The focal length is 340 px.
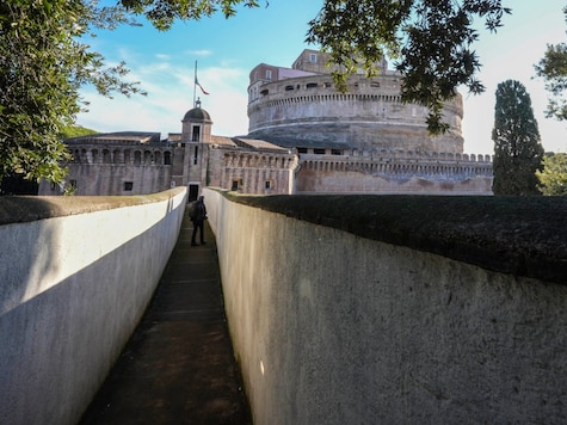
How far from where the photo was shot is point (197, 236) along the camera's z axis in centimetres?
1629

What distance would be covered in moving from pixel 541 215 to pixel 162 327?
677cm

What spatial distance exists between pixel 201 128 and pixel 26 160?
2842cm

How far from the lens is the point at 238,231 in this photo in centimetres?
629

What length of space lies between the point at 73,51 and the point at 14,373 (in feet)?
17.1

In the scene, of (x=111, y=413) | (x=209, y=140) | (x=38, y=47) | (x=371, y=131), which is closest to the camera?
(x=111, y=413)

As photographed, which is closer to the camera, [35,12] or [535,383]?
[535,383]

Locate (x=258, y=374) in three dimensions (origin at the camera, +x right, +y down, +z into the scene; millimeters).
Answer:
(-274, 1776, 3735)

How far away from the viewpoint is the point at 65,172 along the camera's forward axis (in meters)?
5.61

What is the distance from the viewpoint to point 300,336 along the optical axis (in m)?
2.50

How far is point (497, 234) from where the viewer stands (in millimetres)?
887

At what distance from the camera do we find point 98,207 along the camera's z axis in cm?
409

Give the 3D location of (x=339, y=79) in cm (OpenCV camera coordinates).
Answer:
(117, -276, 702)

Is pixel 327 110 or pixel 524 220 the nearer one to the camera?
pixel 524 220

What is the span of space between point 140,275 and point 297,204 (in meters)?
4.98

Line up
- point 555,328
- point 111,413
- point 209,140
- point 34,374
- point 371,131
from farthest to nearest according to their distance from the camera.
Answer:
point 371,131 > point 209,140 > point 111,413 > point 34,374 > point 555,328

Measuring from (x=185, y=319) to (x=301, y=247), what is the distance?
5160 millimetres

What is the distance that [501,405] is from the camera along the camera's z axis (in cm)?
88

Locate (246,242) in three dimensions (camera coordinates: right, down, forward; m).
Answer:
(-0.56, 0.46, 5.20)

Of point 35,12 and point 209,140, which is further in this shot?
point 209,140

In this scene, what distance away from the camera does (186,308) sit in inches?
296

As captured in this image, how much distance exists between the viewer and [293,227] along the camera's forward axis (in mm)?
2821

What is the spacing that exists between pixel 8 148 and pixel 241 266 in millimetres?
3815
